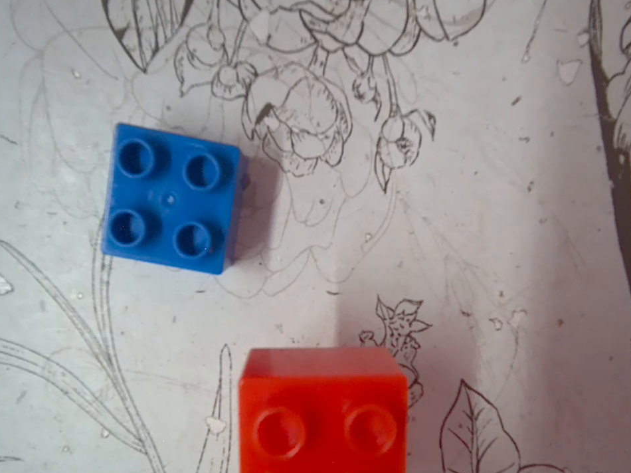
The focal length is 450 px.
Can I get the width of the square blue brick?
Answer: 1.2 inches
